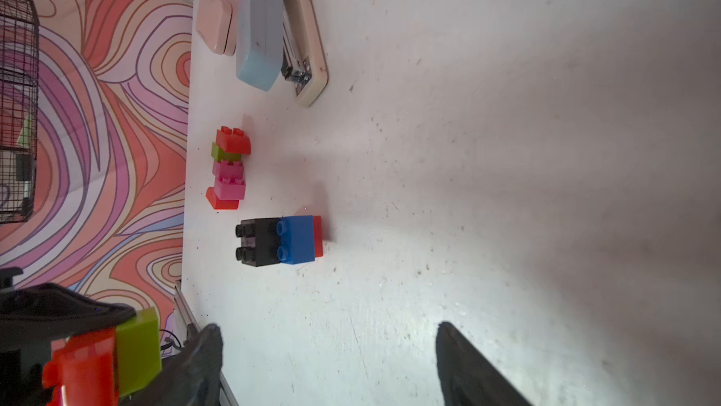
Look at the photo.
Along the approach vector, what's the offset from the TCP to the lime green brick at 138,347? (in millimetres) Roughly is fine.
27 mm

does the gripper's pointing line pass within 17 mm of the blue brick at 296,226
no

How far to the left or right of where the gripper is pointing is the lime green brick at 138,347? (in millimetres) Roughly is fine.
102 mm left

By how much should the gripper move forward to bring its tips level with the blue brick at 296,226? (in millimetres) Roughly is fine.
99 mm

How far vertically does the lime green brick at 138,347 sit from the gripper's forward line, in the gripper's own frame? (in millimetres) Roughly is fine.
47 mm down

